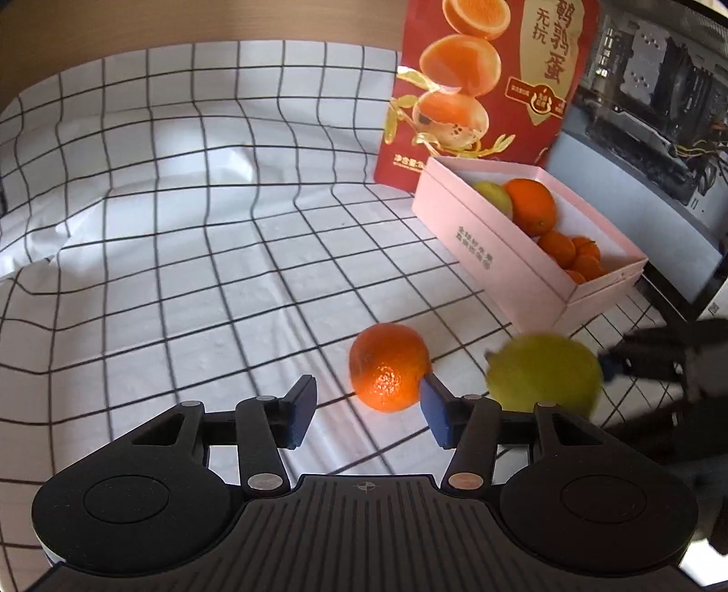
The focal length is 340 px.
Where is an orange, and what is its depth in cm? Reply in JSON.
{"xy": [387, 356], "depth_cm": 16.1}
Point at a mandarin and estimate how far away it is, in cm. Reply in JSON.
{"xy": [534, 206], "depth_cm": 32.1}
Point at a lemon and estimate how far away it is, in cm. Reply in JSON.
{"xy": [547, 366], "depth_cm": 14.5}
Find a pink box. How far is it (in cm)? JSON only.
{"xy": [534, 293], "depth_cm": 23.4}
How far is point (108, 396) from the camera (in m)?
0.156
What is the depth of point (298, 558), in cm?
4.0
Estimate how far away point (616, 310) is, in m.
0.309
